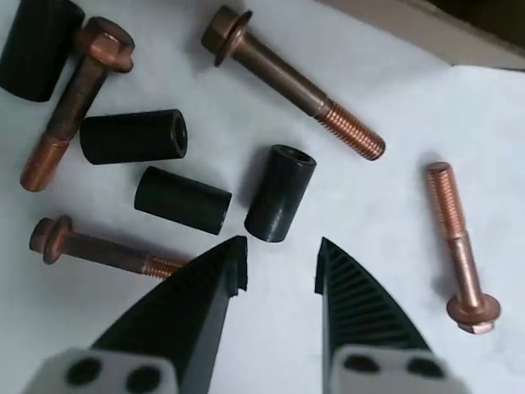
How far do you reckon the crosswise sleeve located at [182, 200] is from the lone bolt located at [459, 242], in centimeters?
11.1
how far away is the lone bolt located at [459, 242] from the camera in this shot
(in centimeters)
14.9
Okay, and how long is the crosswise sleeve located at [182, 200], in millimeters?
35
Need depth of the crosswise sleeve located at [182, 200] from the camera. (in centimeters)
14.0
